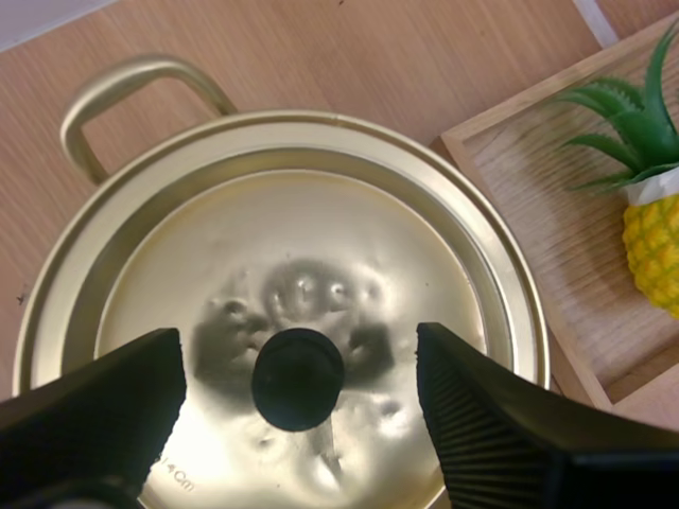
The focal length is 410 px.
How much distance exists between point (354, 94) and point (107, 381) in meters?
0.19

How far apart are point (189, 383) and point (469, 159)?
15.7cm

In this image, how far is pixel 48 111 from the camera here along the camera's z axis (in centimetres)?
20.7

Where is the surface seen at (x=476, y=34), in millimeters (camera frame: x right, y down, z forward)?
(73, -124, 231)

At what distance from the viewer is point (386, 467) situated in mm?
134

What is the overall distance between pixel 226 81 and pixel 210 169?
0.10 metres

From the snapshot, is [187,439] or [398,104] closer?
[187,439]

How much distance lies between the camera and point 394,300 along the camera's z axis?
139 millimetres

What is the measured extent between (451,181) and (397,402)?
0.08 metres

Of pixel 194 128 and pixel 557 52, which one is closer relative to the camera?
pixel 194 128

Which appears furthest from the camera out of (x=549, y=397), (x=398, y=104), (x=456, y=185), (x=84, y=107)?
(x=398, y=104)

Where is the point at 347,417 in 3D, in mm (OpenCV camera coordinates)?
(0, 53, 132)

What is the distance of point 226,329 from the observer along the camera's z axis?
13.3 centimetres

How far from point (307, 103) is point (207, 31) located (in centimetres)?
6.6

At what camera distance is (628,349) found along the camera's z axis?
0.21m

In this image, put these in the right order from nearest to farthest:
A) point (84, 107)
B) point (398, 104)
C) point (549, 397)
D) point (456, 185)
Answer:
point (549, 397)
point (84, 107)
point (456, 185)
point (398, 104)

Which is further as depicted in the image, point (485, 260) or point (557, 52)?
point (557, 52)

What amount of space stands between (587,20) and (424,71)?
10.4cm

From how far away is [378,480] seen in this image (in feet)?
0.44

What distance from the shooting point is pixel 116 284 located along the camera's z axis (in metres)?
0.14

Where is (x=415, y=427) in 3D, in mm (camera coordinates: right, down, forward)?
(23, 58, 136)

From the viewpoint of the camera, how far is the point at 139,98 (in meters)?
0.21

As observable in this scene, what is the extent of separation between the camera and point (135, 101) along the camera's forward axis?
21.2 cm
